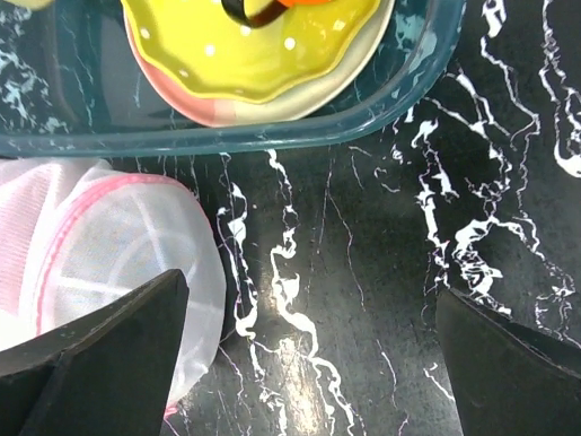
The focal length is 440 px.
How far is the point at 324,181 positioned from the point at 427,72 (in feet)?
0.398

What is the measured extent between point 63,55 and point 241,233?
0.226 m

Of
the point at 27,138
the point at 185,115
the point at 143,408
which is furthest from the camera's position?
the point at 185,115

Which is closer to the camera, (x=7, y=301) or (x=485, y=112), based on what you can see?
(x=7, y=301)

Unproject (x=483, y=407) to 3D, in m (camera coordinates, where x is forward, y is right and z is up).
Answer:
(0.103, 0.047, -0.046)

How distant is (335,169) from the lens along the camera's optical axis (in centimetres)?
32.6

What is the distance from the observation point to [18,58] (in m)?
0.415

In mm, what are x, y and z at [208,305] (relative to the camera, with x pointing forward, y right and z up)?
(314, -58, -62)

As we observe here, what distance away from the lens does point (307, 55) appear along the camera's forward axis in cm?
30.9

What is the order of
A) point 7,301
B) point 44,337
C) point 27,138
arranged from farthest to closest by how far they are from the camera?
point 27,138
point 7,301
point 44,337

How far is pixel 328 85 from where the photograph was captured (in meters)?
0.306

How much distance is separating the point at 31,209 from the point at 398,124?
243 mm

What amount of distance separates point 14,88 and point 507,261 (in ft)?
1.451

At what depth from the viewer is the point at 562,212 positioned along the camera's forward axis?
280 millimetres

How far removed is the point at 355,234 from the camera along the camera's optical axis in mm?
322

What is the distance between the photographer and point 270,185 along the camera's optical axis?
1.123 ft

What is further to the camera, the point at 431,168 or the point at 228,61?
the point at 228,61

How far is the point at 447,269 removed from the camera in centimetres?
30.2

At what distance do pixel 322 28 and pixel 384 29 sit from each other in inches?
1.64

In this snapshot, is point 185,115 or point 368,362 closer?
point 368,362

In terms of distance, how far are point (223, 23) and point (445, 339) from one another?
279mm

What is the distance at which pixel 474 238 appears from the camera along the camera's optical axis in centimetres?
29.7

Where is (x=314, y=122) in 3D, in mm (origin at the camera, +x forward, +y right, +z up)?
(246, 13, 52)
